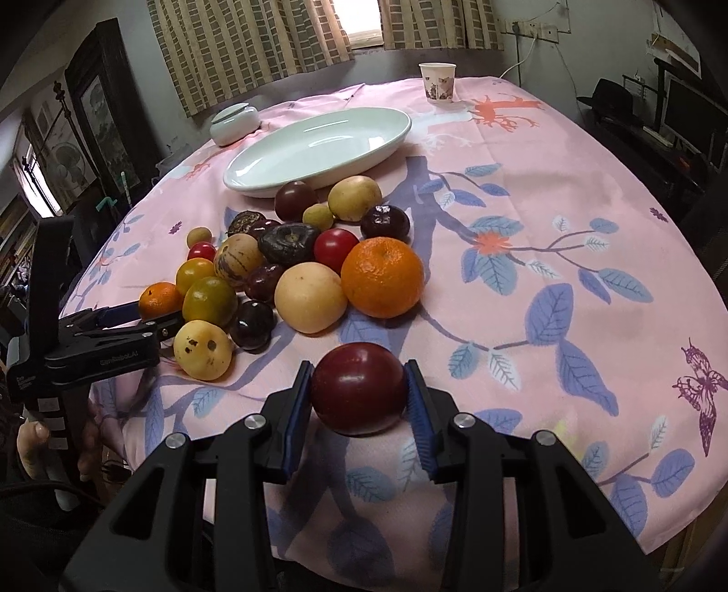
Tell me how far into the scene the plate sits, measured from the camera. [mm] Leave out the unit.
378

Looking at the pale yellow fruit at pixel 311,298, how wide is it? [mm] Leave out the unit.
41

what depth is the dark red round fruit at pixel 356,393 at
[mm] Leave out the unit.
93

What's the spatial distance between the dark red round fruit at pixel 356,393 and the plate at pixel 318,141? [mm] Leave out the unit.
399

Give the depth of the pale yellow fruit at pixel 311,298 relative to the camera. [mm] Leave out the unit.
153

